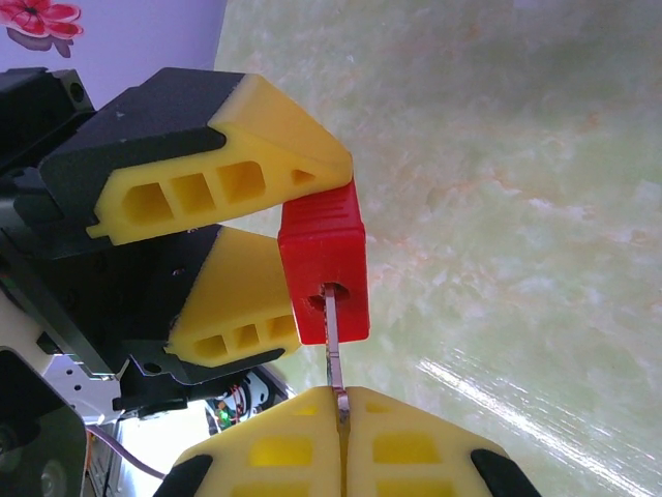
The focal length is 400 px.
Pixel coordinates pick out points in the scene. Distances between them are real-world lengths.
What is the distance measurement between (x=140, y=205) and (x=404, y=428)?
0.254 feet

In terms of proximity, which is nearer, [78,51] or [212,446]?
[212,446]

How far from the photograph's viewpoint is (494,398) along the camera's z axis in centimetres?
28.8

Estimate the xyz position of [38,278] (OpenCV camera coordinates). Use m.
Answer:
(-0.075, 0.007, 0.101)

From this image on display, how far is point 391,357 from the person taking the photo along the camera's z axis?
0.354m

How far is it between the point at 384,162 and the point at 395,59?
9.5 cm

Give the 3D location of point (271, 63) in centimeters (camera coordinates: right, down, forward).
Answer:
(-7.9, -23.5, 50.9)

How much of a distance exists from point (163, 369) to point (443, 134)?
0.279 m

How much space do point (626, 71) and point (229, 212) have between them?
267mm

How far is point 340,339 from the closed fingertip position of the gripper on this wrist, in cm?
2.4

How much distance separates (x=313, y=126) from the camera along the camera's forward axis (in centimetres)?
11.1

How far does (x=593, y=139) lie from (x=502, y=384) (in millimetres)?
175

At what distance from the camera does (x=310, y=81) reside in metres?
0.453

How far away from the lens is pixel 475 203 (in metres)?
0.307

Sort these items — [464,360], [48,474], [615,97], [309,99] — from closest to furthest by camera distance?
[48,474] → [615,97] → [464,360] → [309,99]

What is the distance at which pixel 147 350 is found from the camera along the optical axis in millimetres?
128

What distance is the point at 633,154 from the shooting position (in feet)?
0.778

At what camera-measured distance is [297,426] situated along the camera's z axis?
2.84 inches

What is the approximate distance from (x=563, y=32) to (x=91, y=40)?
627mm

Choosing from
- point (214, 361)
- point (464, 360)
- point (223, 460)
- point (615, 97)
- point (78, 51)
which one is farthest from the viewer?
point (78, 51)

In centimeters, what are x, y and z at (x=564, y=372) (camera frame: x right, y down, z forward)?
(14.8, 7.9, 25.7)

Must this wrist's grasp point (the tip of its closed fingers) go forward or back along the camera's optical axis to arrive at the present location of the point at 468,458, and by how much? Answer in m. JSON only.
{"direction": "back", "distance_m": 0.032}

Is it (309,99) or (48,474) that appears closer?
(48,474)

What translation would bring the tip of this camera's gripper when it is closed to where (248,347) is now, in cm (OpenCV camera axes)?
(-3.0, -0.4, 4.1)

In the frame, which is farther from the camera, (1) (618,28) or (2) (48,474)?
(1) (618,28)

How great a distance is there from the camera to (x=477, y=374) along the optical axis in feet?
0.978

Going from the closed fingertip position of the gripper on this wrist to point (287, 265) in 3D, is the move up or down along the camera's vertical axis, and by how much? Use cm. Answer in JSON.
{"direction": "up", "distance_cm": 3.3}
